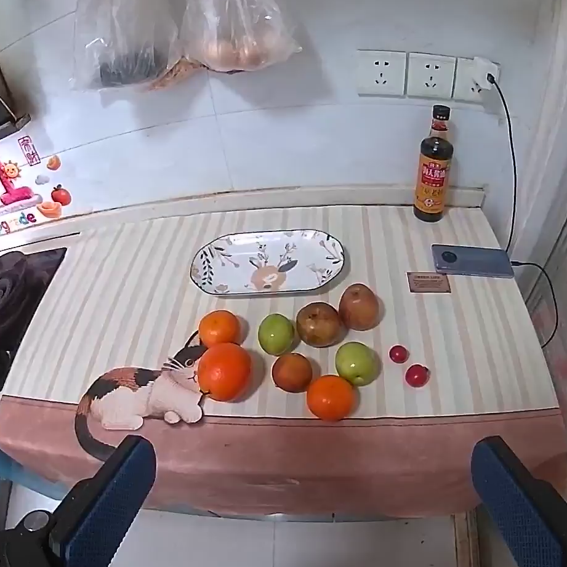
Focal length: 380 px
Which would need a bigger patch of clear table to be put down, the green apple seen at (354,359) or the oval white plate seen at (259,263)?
The oval white plate.
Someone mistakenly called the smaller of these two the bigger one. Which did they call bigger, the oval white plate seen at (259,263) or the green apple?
The green apple.
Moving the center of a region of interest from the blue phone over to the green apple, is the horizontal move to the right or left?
Left.
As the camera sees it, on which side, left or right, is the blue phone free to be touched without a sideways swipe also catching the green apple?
Right.
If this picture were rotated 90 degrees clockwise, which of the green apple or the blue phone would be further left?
The green apple.
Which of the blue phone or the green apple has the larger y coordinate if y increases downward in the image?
The green apple.
